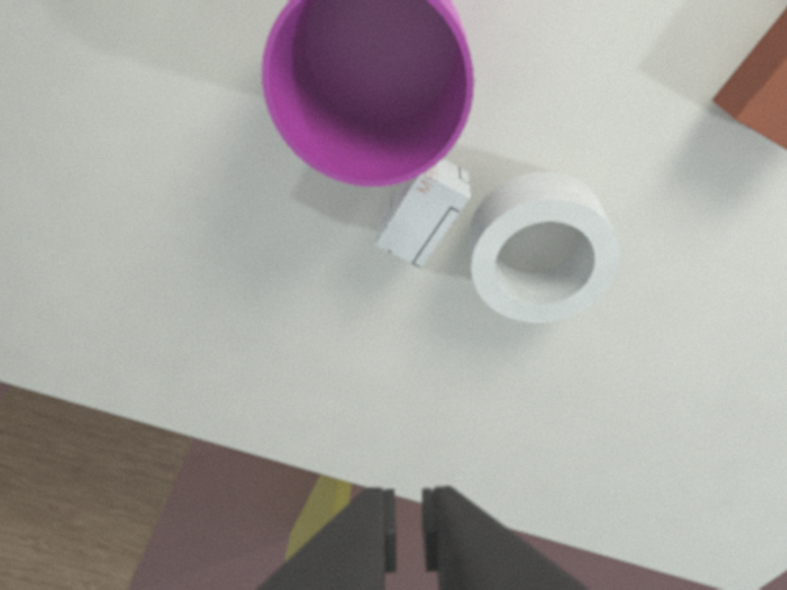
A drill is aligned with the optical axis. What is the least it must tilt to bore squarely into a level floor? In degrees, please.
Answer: 35 deg
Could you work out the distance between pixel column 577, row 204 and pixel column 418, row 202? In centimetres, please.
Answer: 11.4 centimeters
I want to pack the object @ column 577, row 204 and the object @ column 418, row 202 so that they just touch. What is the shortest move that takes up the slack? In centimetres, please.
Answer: 2.3 centimeters
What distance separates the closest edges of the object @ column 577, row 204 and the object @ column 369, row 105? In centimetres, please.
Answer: 7.9 centimeters
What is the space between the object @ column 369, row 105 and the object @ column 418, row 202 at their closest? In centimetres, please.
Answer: 1.9 centimeters
